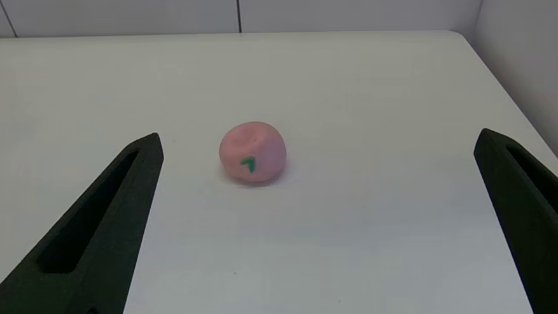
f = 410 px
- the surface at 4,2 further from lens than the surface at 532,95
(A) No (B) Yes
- (B)
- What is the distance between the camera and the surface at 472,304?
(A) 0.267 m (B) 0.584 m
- (A)
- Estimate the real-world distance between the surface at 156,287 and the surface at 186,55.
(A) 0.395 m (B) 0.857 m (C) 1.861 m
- (A)
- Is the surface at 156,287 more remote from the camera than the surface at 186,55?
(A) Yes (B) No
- (B)
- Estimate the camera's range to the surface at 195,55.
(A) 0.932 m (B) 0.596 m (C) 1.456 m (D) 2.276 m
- (B)
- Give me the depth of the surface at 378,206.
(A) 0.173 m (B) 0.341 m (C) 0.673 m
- (B)
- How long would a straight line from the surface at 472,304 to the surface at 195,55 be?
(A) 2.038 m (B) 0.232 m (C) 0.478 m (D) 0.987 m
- (C)
